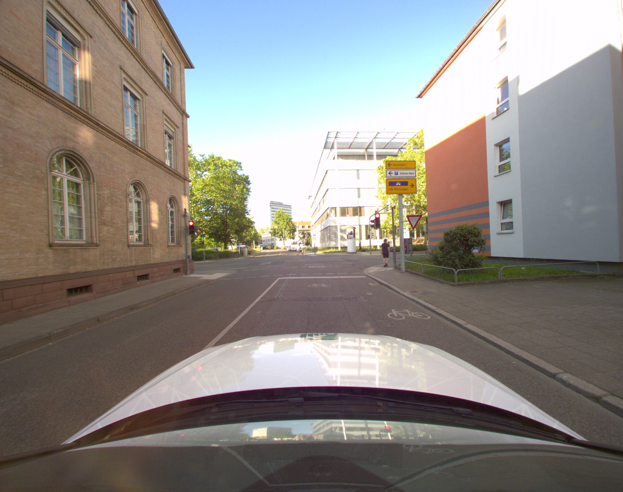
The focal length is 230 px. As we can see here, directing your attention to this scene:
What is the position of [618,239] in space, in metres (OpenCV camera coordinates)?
(9.38, -0.16, 7.23)

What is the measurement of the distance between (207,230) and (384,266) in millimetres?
31706

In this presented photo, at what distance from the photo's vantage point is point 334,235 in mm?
47255

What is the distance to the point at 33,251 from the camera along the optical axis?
5.95 meters

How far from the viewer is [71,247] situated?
22.8ft

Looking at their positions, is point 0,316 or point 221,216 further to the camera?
point 221,216

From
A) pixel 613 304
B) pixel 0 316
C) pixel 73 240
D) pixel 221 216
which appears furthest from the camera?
pixel 221 216

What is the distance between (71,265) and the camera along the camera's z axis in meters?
6.97

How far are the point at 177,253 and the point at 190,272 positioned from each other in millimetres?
1721

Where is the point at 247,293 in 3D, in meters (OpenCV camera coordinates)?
(-2.31, 1.63, 7.86)

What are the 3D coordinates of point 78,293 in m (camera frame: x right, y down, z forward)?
(-7.34, 1.50, 7.22)

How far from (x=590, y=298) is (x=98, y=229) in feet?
45.7

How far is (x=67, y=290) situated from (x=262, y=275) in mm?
7535

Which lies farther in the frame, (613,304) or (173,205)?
(173,205)

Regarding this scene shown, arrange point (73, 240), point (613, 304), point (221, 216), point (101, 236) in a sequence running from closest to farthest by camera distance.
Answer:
point (613, 304) → point (73, 240) → point (101, 236) → point (221, 216)

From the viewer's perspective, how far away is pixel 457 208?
14.1 m

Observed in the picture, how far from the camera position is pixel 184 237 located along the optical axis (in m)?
14.4

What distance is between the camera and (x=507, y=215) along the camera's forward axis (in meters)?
11.3

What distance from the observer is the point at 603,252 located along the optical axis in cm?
754

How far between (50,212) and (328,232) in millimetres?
44123

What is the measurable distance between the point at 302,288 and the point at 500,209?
10505 millimetres

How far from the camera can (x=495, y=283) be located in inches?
291

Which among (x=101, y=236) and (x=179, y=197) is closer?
(x=101, y=236)
